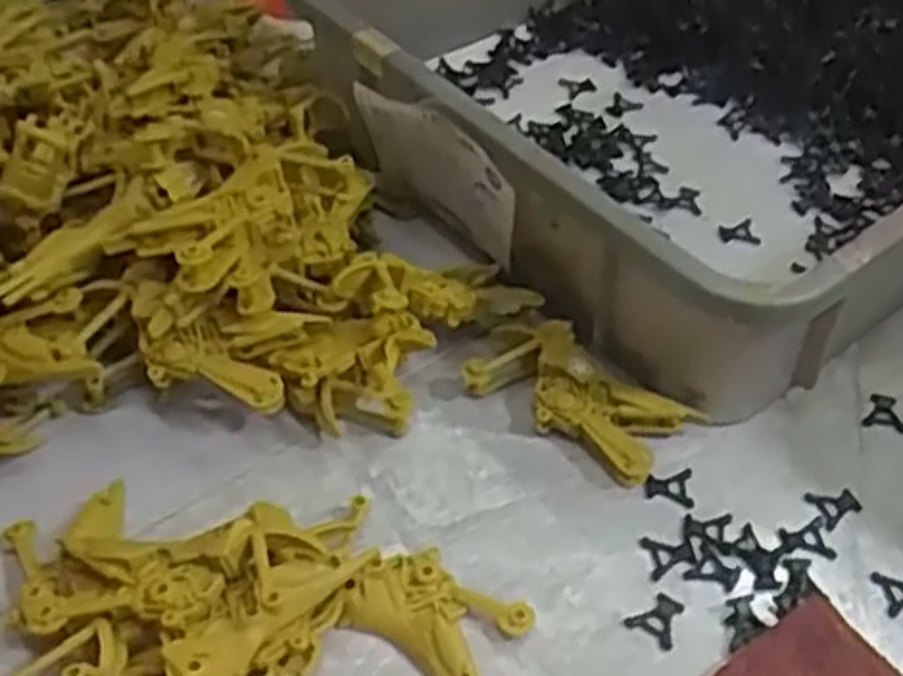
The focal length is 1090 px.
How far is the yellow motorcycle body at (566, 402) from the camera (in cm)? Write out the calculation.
Opposite edges: (493, 328), (671, 434)
True size ≈ 9.5 cm
Apparent size = √((671 - 493)² + (434 - 328)²) = 207 px
Depth = focal length × true size / apparent size = 1090 × 9.5 / 207 = 50.0 cm
